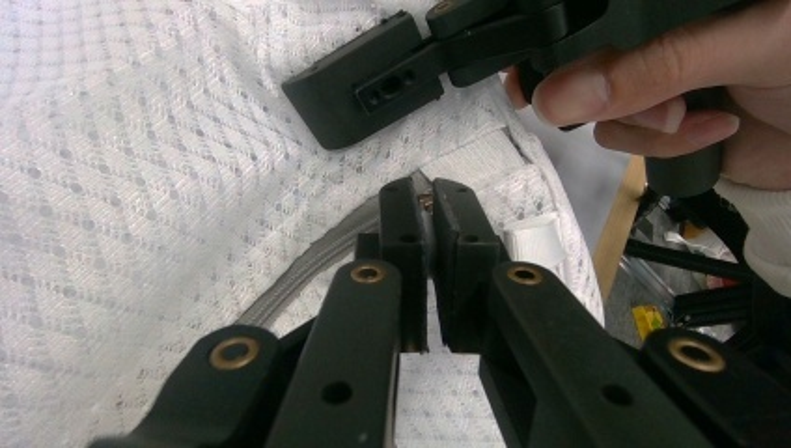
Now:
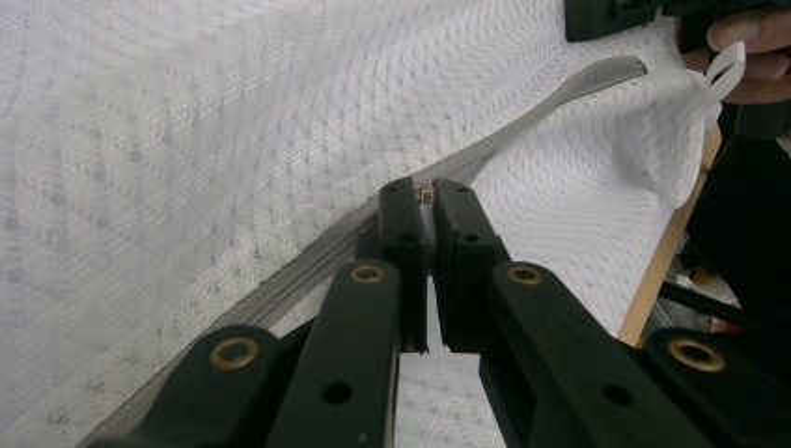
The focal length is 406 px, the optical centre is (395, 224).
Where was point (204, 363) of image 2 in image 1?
on the gripper
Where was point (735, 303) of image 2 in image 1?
[729, 254]
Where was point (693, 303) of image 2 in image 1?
[684, 264]
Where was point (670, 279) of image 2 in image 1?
[659, 237]
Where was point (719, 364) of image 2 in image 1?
on the gripper
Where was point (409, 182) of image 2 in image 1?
on the gripper
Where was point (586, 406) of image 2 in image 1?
on the gripper
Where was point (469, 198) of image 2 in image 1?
on the gripper
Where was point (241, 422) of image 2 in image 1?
on the gripper
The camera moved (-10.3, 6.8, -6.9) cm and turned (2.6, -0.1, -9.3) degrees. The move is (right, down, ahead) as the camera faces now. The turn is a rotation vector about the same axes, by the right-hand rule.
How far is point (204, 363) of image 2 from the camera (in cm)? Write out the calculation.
Same point in image 1: it moves with the camera, so can't triangulate
Estimated depth ~ 5.7 cm
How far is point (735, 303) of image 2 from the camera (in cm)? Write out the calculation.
Same point in image 1: (729, 254)
Lens distortion: small
With the camera's turn undone = (729, 254) rotated by (-2.6, 0.1, 9.3) degrees = (722, 327)
Disparity in y = 327 - 303 = 24 px
Pixels from centre = 327 - 224 = 103 px
Depth = (focal length * move down - pixels from centre * move ahead) / disparity = (406 * 6.8 - 103 * (-6.9)) / 24 = (2760.8 - (-710.7)) / 24 = 3471.5 / 24 = 144.6 cm
